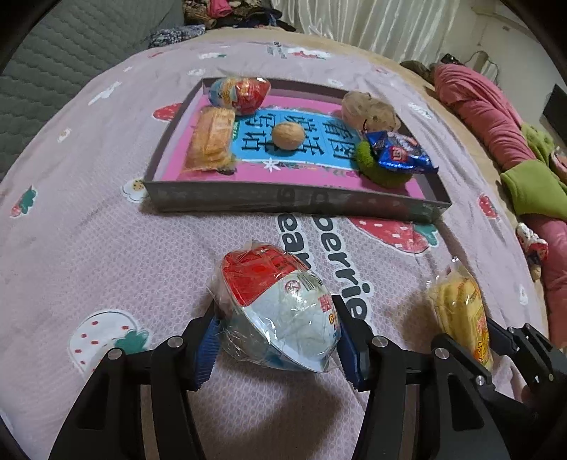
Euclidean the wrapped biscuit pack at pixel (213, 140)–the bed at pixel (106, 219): 0.123 m
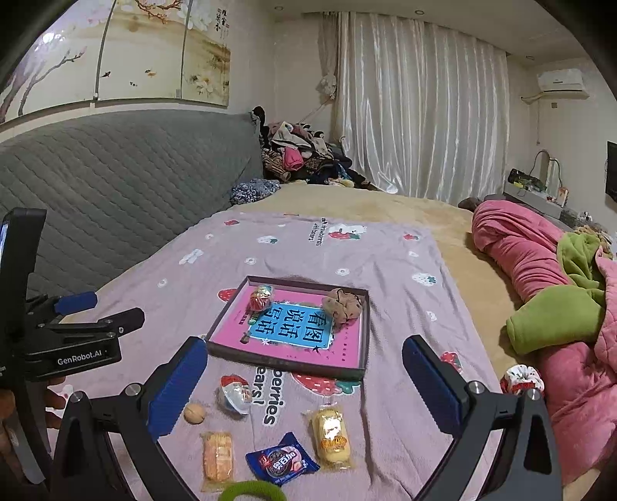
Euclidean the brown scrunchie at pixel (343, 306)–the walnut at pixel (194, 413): 0.337 m
